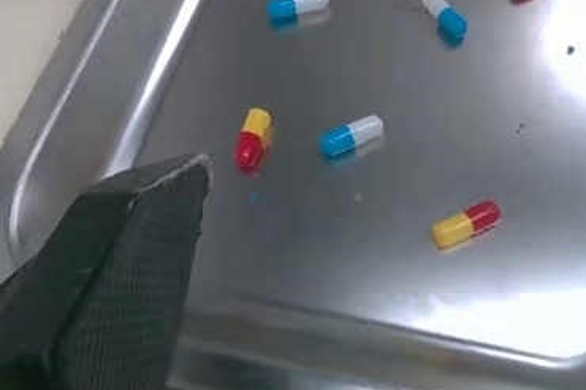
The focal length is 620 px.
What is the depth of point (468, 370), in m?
0.158
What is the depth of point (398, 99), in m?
0.210
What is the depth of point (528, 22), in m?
0.224
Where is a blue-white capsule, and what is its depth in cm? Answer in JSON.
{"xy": [338, 140], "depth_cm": 19.8}
